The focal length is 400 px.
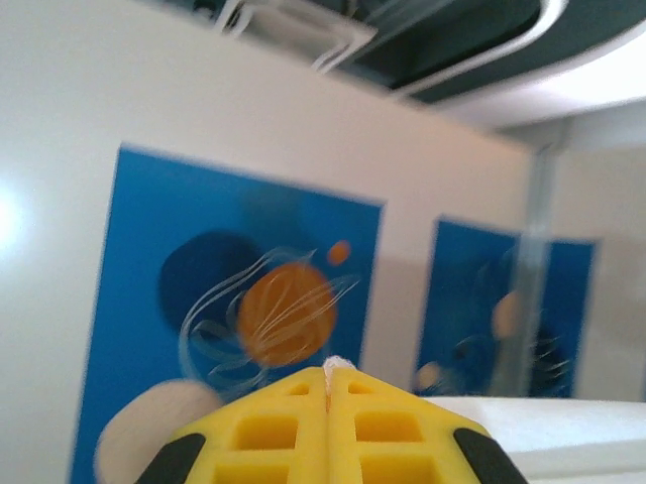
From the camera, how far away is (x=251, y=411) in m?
0.072

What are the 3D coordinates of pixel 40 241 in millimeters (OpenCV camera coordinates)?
(-325, 0, 452)

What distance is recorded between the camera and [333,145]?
0.627m

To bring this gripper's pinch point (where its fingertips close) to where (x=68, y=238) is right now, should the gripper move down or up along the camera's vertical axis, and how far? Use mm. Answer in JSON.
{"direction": "up", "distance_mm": 38}

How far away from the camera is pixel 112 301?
0.492 m

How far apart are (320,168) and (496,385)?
2.020 ft

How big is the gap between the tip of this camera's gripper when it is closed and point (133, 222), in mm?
474

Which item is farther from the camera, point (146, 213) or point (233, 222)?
point (233, 222)

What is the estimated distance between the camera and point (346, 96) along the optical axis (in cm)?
63.4

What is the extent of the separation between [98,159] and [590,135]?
337.4 centimetres

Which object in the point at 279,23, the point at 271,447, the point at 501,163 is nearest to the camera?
the point at 271,447

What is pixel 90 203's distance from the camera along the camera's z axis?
47.3 centimetres

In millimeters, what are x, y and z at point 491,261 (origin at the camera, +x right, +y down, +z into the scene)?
(347, 42, 820)

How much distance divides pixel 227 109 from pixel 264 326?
31.5 cm

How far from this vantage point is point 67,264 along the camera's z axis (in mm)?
466

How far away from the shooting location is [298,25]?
8.624ft

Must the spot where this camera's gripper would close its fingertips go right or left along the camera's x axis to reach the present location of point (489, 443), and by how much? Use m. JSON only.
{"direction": "right", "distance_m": 0.023}

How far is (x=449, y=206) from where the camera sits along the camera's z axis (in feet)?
2.476

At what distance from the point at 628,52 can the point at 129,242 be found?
272.1 cm

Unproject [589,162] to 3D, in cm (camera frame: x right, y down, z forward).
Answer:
(53.4, -15.8, 78.7)

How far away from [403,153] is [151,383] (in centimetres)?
53.0

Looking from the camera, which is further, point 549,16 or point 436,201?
point 549,16

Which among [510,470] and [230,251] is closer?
[510,470]

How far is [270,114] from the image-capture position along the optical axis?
575mm

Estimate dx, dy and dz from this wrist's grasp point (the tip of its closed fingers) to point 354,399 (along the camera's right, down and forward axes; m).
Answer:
(0.004, -0.005, -0.018)

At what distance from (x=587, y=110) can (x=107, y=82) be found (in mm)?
3369

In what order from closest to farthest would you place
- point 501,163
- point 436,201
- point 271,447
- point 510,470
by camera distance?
point 510,470 → point 271,447 → point 436,201 → point 501,163
